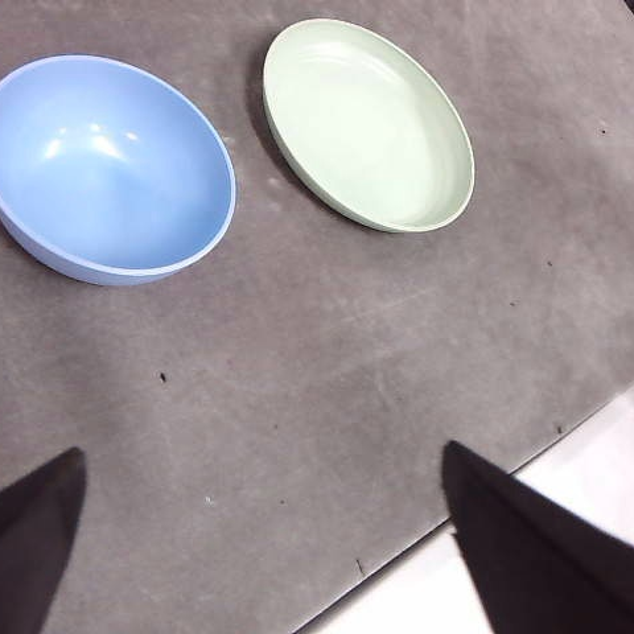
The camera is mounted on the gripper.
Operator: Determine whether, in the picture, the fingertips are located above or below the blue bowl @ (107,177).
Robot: below
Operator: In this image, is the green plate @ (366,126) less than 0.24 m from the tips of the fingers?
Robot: no
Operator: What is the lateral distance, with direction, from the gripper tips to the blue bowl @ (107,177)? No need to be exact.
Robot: left by 0.10 m
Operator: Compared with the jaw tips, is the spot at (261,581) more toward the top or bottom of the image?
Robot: bottom
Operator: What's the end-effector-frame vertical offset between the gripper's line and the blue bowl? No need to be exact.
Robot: up by 0.02 m
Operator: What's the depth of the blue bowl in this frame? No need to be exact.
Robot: 0.37 m
